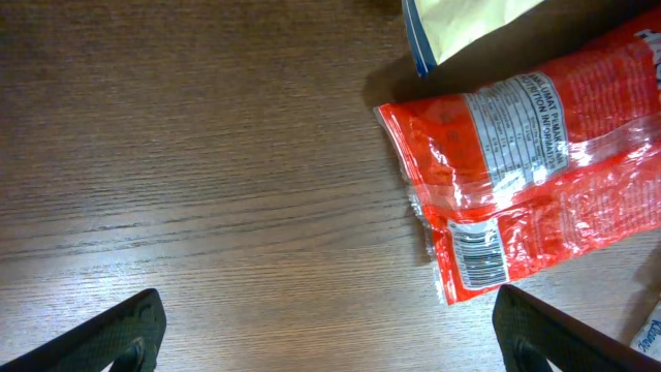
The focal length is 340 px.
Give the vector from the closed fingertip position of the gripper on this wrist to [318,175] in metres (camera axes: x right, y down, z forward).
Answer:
(-0.005, -0.039, 0.064)

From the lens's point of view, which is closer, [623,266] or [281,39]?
[281,39]

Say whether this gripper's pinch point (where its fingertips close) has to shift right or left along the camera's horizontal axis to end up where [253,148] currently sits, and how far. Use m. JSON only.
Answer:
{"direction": "left", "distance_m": 0.034}

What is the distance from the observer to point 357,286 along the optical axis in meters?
0.190

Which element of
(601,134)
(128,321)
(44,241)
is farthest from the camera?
(44,241)

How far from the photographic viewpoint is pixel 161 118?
142 millimetres

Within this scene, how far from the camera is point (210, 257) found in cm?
17.3

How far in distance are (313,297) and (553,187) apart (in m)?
0.130

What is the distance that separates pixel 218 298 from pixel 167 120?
0.099m

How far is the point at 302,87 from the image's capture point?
0.142 metres

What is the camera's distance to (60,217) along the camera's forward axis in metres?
0.156

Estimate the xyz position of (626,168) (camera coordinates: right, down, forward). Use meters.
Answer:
(0.120, -0.007, 0.136)

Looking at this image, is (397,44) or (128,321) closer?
(128,321)

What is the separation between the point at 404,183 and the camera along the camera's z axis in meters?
0.165

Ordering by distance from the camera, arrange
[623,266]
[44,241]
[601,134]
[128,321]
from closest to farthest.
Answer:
[128,321] < [601,134] < [44,241] < [623,266]

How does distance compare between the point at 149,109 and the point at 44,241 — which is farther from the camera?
the point at 44,241

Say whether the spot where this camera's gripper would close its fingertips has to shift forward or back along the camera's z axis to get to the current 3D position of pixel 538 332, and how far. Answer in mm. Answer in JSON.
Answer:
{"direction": "back", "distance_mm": 20}

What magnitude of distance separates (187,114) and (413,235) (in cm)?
12.5

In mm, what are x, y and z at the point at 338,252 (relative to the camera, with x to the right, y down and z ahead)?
(3, 35, 178)

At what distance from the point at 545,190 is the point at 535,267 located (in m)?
0.042

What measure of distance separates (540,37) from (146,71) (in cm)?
16.5

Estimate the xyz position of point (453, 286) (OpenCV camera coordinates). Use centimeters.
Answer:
(6.2, 5.1, 17.1)

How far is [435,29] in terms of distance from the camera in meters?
0.117

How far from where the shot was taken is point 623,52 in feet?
0.402

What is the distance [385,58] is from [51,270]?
0.192 metres

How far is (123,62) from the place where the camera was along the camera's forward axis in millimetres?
132

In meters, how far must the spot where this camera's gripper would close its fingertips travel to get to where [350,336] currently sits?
0.125
